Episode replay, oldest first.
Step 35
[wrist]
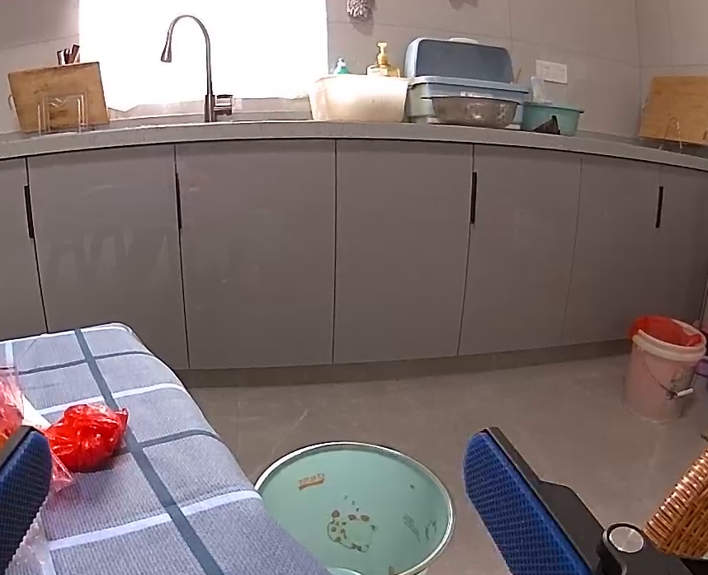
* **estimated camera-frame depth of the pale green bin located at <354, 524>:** 2.1 ft
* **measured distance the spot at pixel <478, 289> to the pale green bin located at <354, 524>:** 3.4 ft
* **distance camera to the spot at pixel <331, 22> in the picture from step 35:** 5.7 ft
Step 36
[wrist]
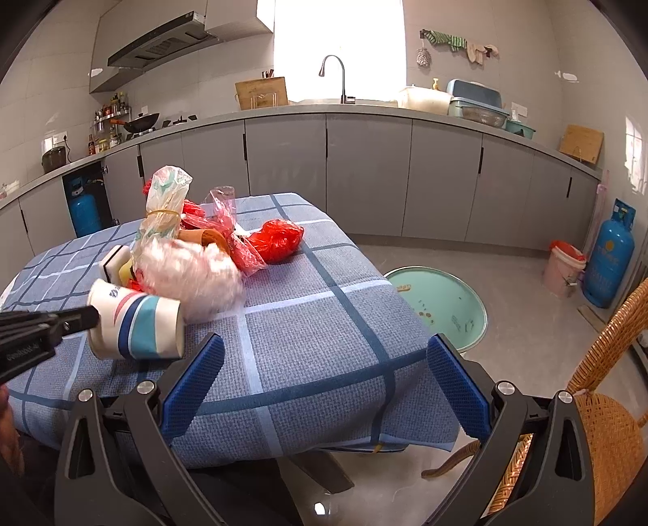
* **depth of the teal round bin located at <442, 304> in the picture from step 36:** 1.6 ft
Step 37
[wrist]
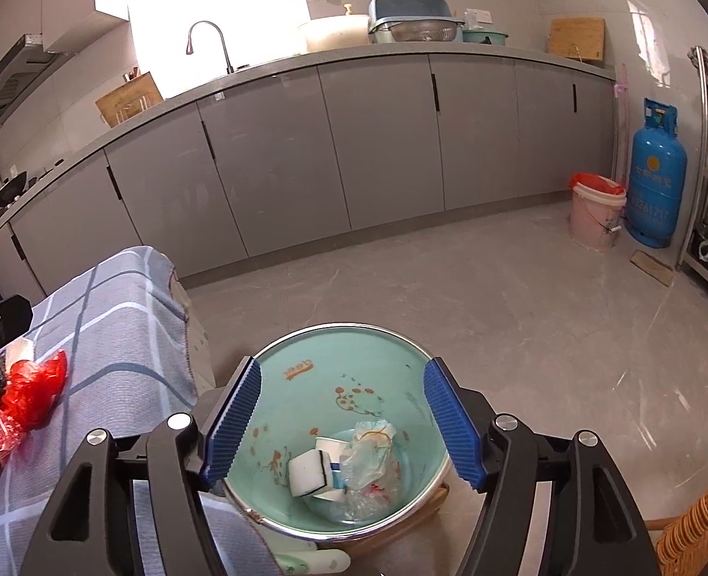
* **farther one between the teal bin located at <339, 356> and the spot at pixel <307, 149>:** the spot at pixel <307, 149>
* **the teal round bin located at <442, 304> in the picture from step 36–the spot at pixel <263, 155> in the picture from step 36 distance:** 3.7 ft
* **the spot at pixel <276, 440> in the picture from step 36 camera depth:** 0.5 ft
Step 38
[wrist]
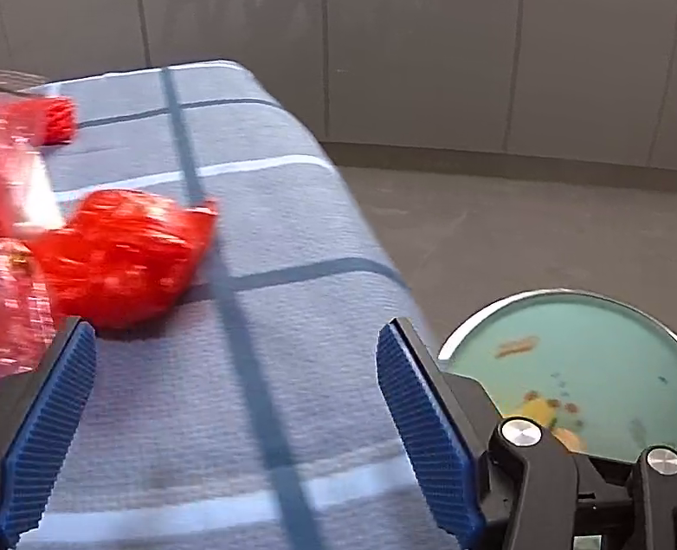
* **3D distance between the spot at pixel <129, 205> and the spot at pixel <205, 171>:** 0.4 ft
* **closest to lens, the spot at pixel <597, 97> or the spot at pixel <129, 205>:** the spot at pixel <129, 205>
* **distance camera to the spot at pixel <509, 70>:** 3.5 ft
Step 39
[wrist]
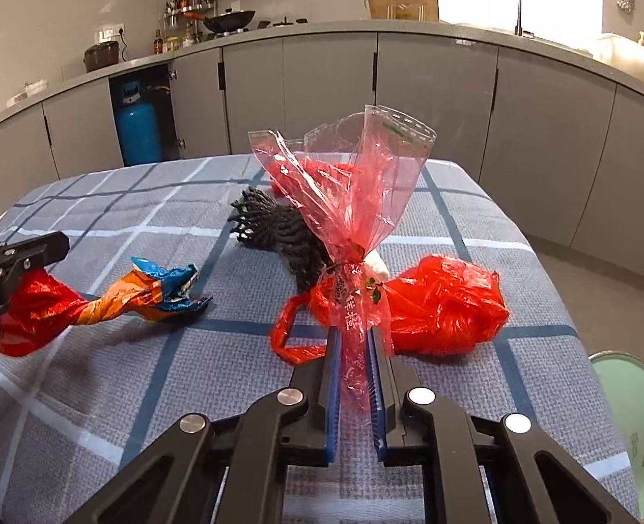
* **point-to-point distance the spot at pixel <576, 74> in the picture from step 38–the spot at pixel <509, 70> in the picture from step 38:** 0.5 ft
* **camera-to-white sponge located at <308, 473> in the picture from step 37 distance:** 1.1 ft
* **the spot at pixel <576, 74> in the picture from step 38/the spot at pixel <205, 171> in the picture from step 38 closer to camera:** the spot at pixel <205, 171> in the picture from step 38
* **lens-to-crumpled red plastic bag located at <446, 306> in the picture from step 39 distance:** 0.5 ft
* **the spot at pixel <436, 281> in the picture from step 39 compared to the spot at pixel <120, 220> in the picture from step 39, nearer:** the spot at pixel <436, 281> in the picture from step 39
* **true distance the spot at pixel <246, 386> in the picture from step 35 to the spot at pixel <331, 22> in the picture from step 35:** 4.4 ft
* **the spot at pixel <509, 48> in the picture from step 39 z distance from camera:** 2.3 ft
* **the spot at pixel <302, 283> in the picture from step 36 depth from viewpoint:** 0.9 ft
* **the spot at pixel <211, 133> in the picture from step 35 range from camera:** 4.0 ft
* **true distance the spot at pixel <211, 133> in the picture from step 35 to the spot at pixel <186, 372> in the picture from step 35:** 2.3 ft
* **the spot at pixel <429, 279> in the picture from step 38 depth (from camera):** 3.3 ft
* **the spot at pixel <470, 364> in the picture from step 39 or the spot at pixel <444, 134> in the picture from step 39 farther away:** the spot at pixel <444, 134> in the picture from step 39
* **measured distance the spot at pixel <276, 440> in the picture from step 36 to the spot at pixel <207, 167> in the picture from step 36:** 4.7 ft
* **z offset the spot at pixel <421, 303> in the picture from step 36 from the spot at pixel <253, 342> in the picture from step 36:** 1.1 ft
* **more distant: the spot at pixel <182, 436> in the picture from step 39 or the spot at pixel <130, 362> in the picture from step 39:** the spot at pixel <130, 362> in the picture from step 39
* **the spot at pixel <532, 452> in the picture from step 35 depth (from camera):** 4.1 ft
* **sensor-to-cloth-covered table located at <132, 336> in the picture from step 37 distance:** 0.7 ft
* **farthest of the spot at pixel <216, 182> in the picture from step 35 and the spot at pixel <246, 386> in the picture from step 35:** the spot at pixel <246, 386> in the picture from step 35
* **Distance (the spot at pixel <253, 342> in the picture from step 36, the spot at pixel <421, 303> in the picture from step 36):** 1.4 ft
